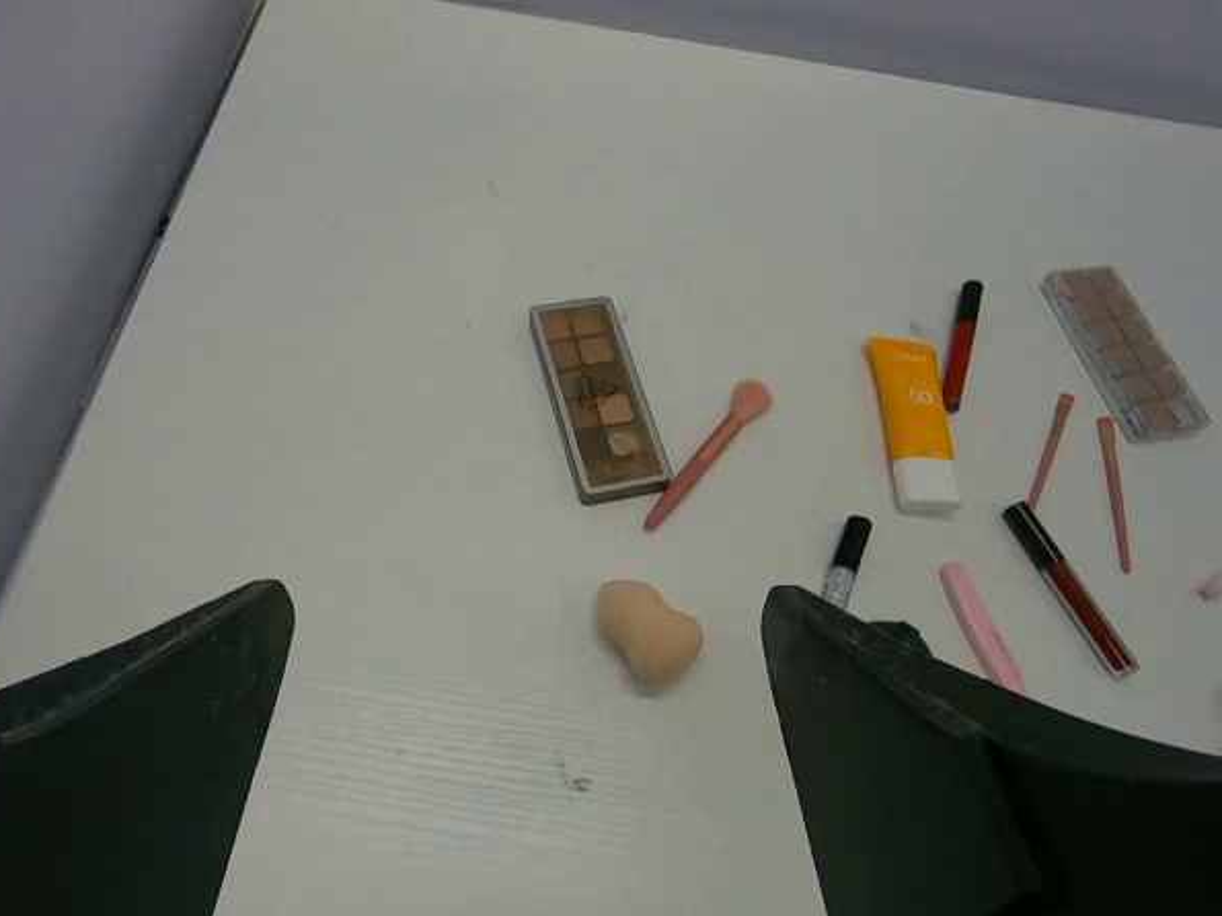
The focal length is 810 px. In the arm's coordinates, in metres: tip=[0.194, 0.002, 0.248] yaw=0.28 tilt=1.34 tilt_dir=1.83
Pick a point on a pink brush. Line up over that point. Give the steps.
Pink brush: pixel (750, 401)
Spot straight below the gripper: (496, 775)
Error right in the image ~ 0.139 m
Error up in the image ~ 0.209 m
Image right, in the arm's axes = (cos(yaw), sin(yaw)) = (cos(0.28), sin(0.28)) = (0.961, 0.276)
Image up, in the arm's axes = (-sin(yaw), cos(yaw)) = (-0.276, 0.961)
Move = error right * image right + error up * image up = 0.139 * (0.961, 0.276) + 0.209 * (-0.276, 0.961) = (0.076, 0.239) m
Target = tip + move = (0.194, 0.002) + (0.076, 0.239) = (0.270, 0.241) m
Distance to move = sqrt(0.076**2 + 0.239**2) = 0.251 m
Lined up before moving (within 0.02 m)? 0.251 >= 0.02, so no
